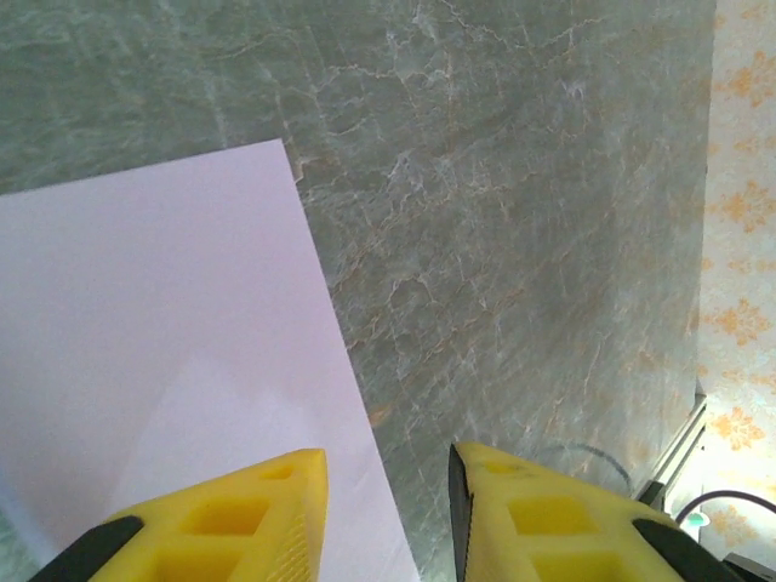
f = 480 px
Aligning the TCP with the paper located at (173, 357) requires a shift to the left.
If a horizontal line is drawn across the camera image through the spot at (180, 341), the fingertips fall below it.
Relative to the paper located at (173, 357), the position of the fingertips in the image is lower.
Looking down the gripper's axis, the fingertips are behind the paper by 1.4 in.
